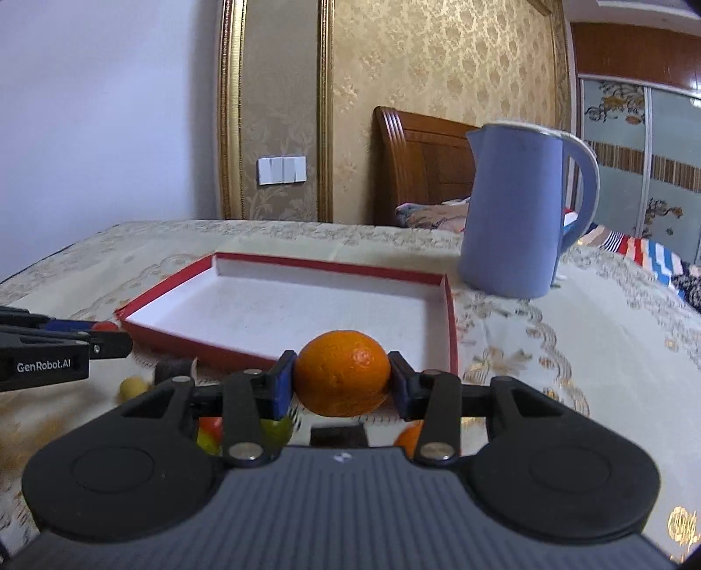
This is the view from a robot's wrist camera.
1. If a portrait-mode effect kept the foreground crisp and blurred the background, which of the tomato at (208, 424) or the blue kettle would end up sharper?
the tomato
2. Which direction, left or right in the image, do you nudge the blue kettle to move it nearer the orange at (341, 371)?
left
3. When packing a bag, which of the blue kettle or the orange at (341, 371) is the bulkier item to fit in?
the blue kettle
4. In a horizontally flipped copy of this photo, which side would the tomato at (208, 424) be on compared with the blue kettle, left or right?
right
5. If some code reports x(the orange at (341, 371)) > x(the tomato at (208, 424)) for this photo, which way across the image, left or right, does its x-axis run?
right
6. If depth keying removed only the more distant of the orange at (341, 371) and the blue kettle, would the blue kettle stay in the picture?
no
